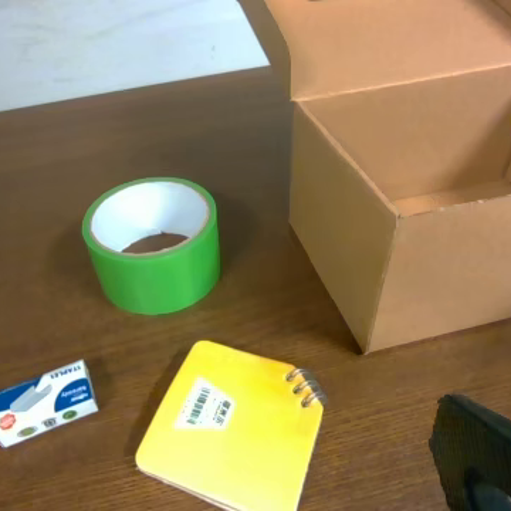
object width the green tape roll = 0.08 m
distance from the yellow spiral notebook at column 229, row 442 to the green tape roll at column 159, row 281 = 0.11 m
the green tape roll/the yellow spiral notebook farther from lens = The green tape roll
